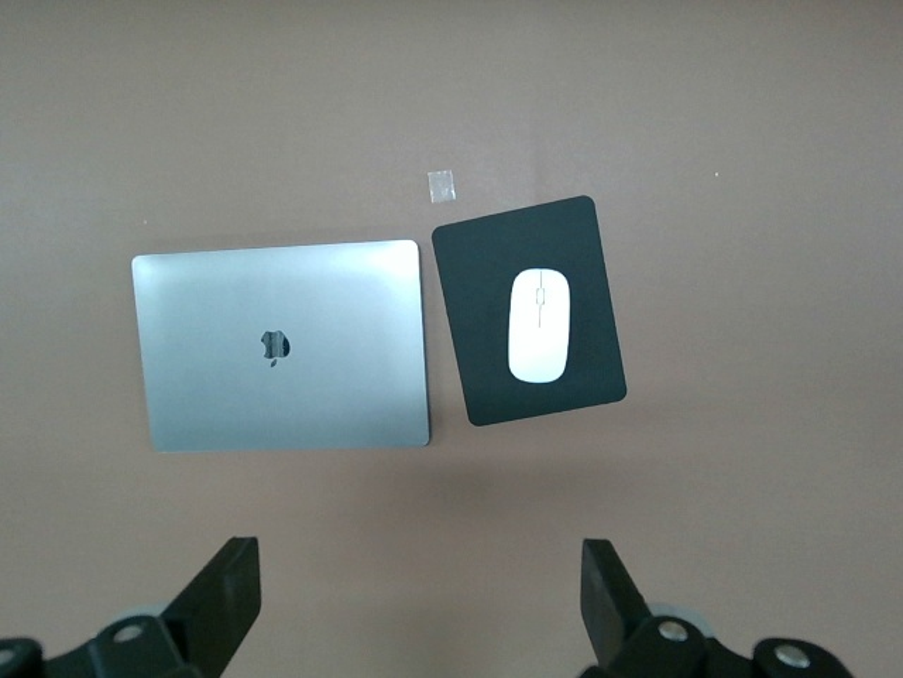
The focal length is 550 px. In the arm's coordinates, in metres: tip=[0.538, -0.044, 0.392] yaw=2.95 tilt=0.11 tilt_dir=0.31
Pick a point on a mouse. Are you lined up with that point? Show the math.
Mouse: pixel (536, 325)
Where the gripper would land: (482, 351)
Offset right in the picture ≈ 0.055 m
Offset up in the picture ≈ 0.026 m
Picture right, in the arm's axes = (cos(yaw), sin(yaw)) = (cos(2.95), sin(2.95)) = (-0.982, 0.190)
Picture up, in the arm's axes = (-sin(yaw), cos(yaw)) = (-0.190, -0.982)
Move = offset right × picture right + offset up × picture up = 0.055 × (-0.982, 0.190) + 0.026 × (-0.190, -0.982) = (-0.059, -0.015) m
Goal = tip + move = (0.538, -0.044) + (-0.059, -0.015) = (0.479, -0.059) m
Distance to move = √((-0.059)² + (-0.015)²) = 0.061 m
Lined up (within 0.02 m)? 0.061 ≥ 0.02, so no
